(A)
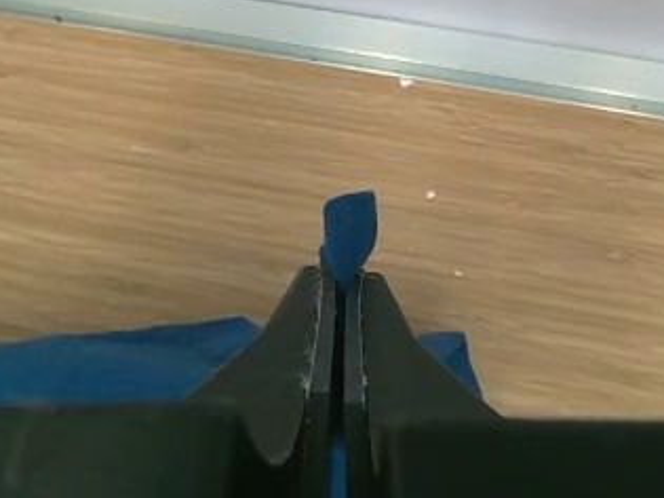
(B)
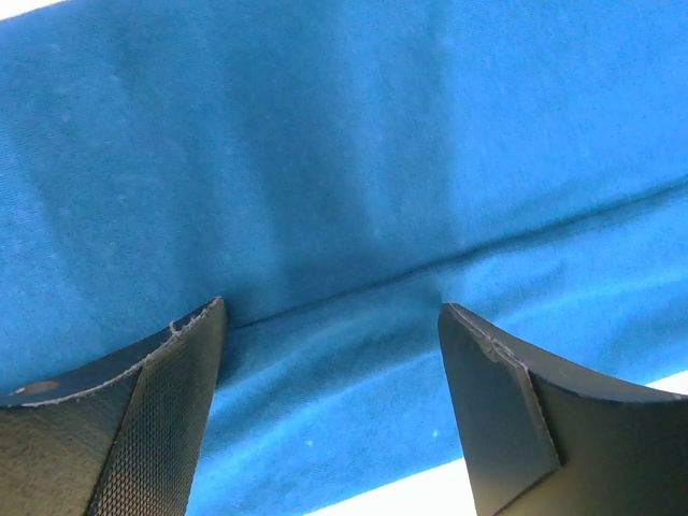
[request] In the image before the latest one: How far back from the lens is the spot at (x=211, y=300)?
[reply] approximately 14.2 inches
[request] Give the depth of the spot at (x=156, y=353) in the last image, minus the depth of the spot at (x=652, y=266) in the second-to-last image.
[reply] -10.1 inches
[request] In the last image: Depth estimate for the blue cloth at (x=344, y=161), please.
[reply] approximately 5.5 inches
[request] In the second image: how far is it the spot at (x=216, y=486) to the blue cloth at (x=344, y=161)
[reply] approximately 5.5 inches
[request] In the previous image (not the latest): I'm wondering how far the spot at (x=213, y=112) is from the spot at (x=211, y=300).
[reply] approximately 3.5 inches
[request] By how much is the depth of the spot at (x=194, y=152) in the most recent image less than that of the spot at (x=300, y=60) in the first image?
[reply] 10.4 inches
